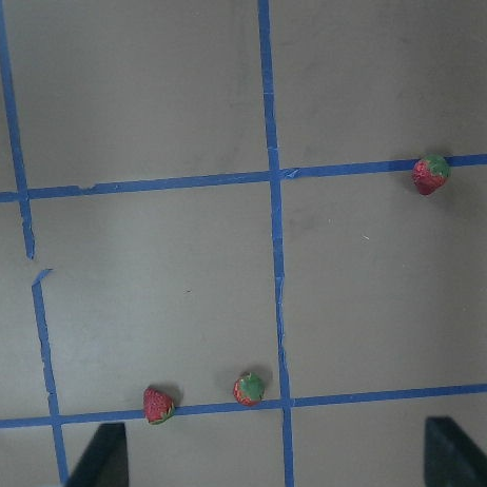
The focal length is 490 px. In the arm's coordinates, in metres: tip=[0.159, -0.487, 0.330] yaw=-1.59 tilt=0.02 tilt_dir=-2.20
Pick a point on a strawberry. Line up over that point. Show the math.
Strawberry: at (431, 169)
Spot straight below the gripper: (245, 273)
Gap right in the image ≈ 0.170 m
Gap up in the image ≈ 0.096 m
Image right, in the arm's axes = (cos(yaw), sin(yaw)) = (cos(-1.59), sin(-1.59)) = (-0.019, -1.000)
Image up, in the arm's axes = (-sin(yaw), cos(yaw)) = (1.000, -0.019)
Move = gap right × image right + gap up × image up = 0.170 × (-0.019, -1.000) + 0.096 × (1.000, -0.019) = (0.093, -0.172) m
Target = tip + move = (0.159, -0.487) + (0.093, -0.172) = (0.252, -0.659) m
Length of the move = √(0.093² + (-0.172)²) = 0.196 m
Lined up to begin with (within 0.02 m)? 0.196 ≥ 0.02, so no
